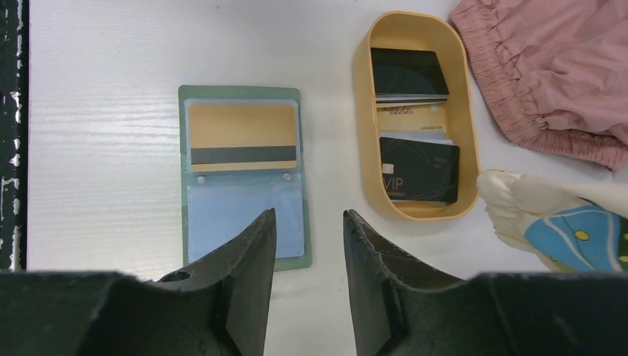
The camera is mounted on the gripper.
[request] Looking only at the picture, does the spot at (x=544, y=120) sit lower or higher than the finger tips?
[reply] In the picture, the spot at (x=544, y=120) appears higher than the finger tips.
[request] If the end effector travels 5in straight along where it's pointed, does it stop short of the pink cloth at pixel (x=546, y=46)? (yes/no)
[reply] yes
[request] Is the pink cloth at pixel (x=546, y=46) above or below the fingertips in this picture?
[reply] In the picture, the pink cloth at pixel (x=546, y=46) is above the fingertips.
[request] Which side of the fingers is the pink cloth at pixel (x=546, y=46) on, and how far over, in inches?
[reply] The sideways correction needed to align the end effector with the pink cloth at pixel (x=546, y=46) is 9.8in to the right.
